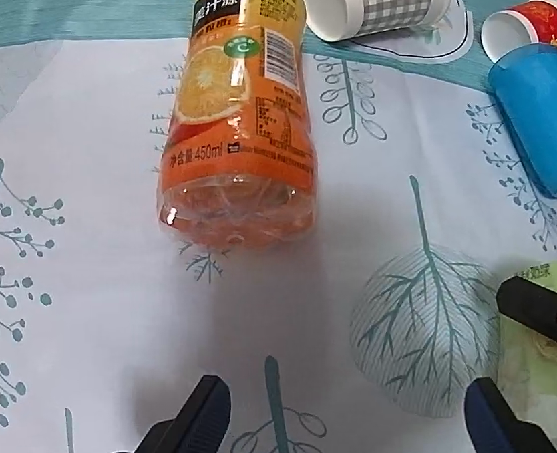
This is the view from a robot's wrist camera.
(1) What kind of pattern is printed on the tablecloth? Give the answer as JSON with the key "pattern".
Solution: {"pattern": "leaves and branches"}
(2) Tell me the distance from the camera to pixel (261, 122). [centimeters]
Solution: 14cm
(3) Is the camera closer to pixel (127, 191) than to the red paper cup seen at (536, 23)?
Solution: Yep
(4) Which of pixel (43, 13) and the leaf-print tablecloth seen at (25, 260) is the camera farther from?
Solution: Pixel (43, 13)
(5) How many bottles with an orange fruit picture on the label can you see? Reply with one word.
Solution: One
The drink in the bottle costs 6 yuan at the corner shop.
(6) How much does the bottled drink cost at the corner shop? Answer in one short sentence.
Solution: It costs 6 yuan.
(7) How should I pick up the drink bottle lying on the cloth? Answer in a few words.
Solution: Grip gently around its middle
(8) Where along the depth axis is the orange juice bottle seen at (240, 112), counting from the camera in centimeters?
Solution: 14cm
